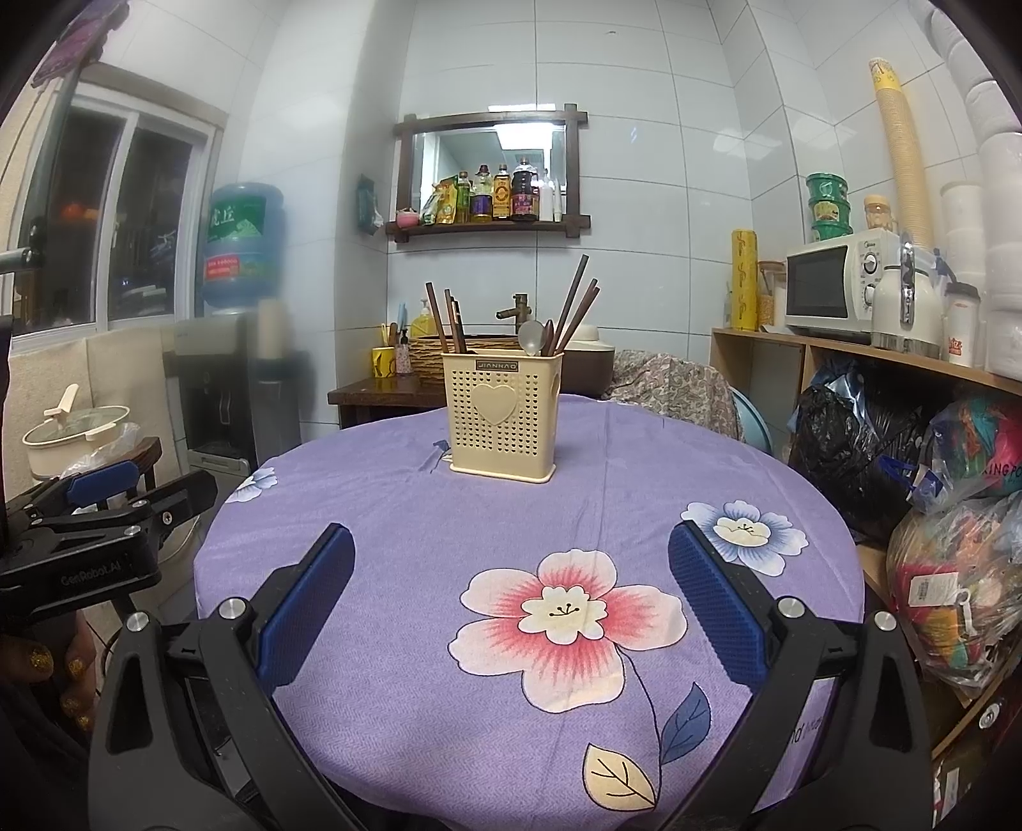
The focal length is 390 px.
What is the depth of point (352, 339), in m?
1.226
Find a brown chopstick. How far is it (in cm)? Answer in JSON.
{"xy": [576, 321], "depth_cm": 48.0}
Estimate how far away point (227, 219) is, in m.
0.807
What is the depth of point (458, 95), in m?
1.240
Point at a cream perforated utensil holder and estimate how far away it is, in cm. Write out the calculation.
Pixel: (502, 394)
Opposite edges: (448, 410), (556, 418)
Apparent span = √((556 - 448)² + (418 - 410)²) = 108 px
Real span ≈ 13.5 cm
Distance from the camera = focal length × real span / apparent span = 390 × 13.5 / 108 = 48.8 cm
